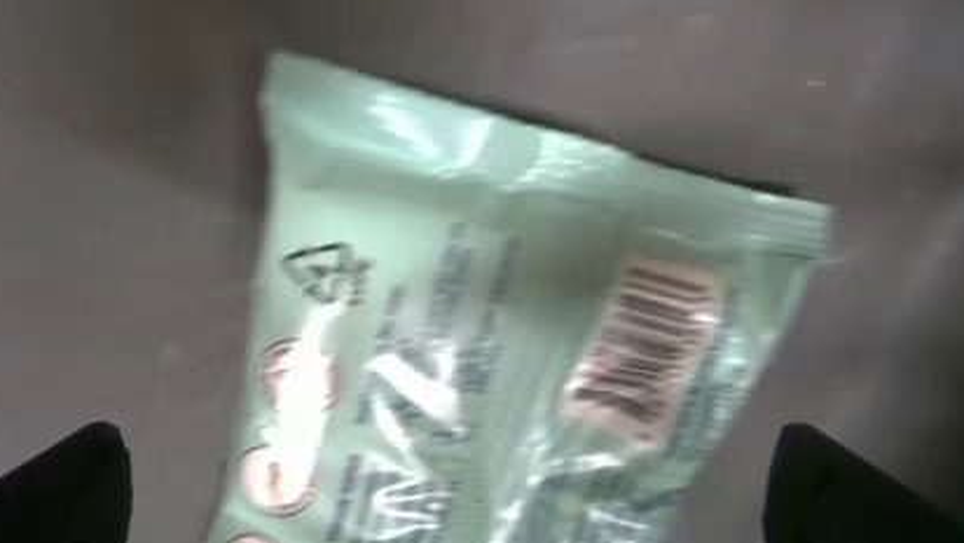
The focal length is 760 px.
- Calculate the end-effector-frame translation, excluding approach, that aligns the gripper with the green packet. Answer in a sentence.
- Move the gripper 0.6 inches to the right and 0.1 inches up.
- How far is the fingertip position from the printed barcode? Tell me briefly.
- 1.9 inches from the fingertips.
- If the hand keeps moving straight where it points, how far until the fingertips are level with the green packet? Answer in a sentence.
- It's 1.4 inches.
